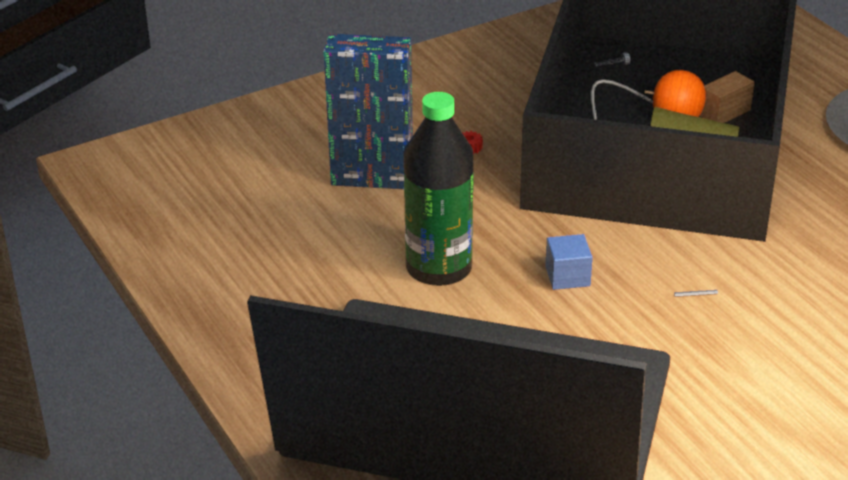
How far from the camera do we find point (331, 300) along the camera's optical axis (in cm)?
161.3

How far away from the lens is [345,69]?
167.6 centimetres

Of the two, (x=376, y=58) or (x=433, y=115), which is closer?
(x=433, y=115)

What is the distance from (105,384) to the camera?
258.2 centimetres

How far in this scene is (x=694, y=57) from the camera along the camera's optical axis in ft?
6.468

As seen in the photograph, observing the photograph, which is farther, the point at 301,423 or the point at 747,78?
the point at 747,78

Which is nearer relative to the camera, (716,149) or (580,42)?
(716,149)

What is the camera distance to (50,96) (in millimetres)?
2899

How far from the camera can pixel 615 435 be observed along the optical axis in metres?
1.289

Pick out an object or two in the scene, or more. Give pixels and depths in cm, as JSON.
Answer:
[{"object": "laptop", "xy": [452, 395], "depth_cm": 130.9}, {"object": "box", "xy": [368, 109], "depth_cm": 170.3}]

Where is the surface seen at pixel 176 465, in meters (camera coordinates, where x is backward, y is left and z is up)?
(-2.437, 0.373, -0.340)

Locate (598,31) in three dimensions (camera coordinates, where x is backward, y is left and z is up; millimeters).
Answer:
(-2006, -216, 258)

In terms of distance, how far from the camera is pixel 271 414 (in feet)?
4.579

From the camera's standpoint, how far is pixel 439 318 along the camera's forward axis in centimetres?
157.1

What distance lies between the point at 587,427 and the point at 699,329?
1.046ft

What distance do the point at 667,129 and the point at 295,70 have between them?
1794 mm

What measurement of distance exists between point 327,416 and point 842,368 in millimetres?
500

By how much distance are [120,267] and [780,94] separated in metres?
0.706
